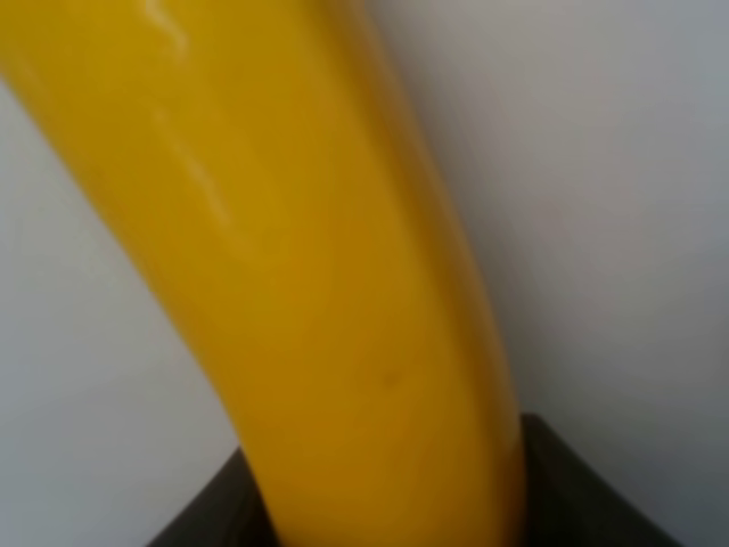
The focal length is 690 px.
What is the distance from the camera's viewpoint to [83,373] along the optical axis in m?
0.119

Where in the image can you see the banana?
[342,284]

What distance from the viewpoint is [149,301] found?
0.375 ft

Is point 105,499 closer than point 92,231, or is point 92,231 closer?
point 92,231

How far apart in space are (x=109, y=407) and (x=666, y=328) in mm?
100

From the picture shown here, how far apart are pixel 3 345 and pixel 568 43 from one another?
0.102 m

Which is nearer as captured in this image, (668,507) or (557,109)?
(557,109)

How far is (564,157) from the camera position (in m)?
0.109

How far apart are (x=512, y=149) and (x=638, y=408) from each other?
58mm

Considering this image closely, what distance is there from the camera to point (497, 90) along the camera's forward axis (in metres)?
0.103

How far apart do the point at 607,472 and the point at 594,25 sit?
85mm

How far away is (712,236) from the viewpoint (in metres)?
0.117

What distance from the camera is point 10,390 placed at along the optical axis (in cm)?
12.0

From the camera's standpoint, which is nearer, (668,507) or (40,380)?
(40,380)

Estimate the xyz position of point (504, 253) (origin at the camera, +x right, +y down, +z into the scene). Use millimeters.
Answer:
(22, -4, 116)

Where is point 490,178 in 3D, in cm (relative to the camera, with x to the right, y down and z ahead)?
(1.9, -1.6, 11.0)

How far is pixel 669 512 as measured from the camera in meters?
0.144

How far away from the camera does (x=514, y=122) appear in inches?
4.17
